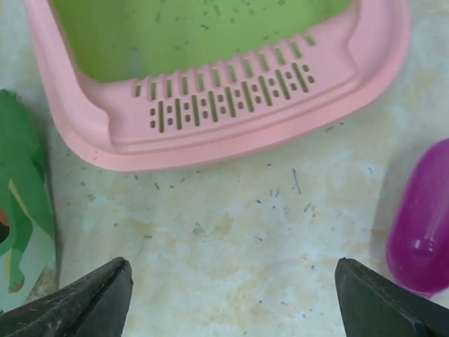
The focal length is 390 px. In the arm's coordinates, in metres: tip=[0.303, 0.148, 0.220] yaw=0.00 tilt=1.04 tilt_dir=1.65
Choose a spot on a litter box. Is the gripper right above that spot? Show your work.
Litter box: pixel (191, 77)
Spot straight below the gripper: (269, 271)
Gap right in the picture ≈ -0.050 m
Gap up in the picture ≈ 0.138 m
Picture right, in the arm's axes = (cos(yaw), sin(yaw)) = (cos(0.00), sin(0.00)) = (1.000, 0.000)
Picture up, in the arm's axes = (-sin(yaw), cos(yaw)) = (0.000, 1.000)
Move = gap right * picture right + gap up * picture up = -0.050 * (1.000, 0.000) + 0.138 * (0.000, 1.000) = (-0.050, 0.138) m
New position = tip + move = (0.303, 0.148) + (-0.050, 0.138) = (0.253, 0.286) m
Distance to move = sqrt((-0.050)^2 + 0.138^2) = 0.147 m
Lined up (within 0.02 m)? 0.147 >= 0.02, so no
